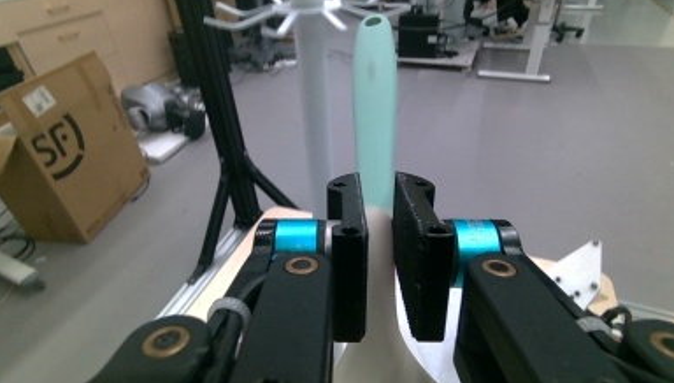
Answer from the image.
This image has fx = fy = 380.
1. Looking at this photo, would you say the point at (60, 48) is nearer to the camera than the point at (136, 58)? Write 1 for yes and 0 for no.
1
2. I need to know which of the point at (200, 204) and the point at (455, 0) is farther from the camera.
The point at (455, 0)
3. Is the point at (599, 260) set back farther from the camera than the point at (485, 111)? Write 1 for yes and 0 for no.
0
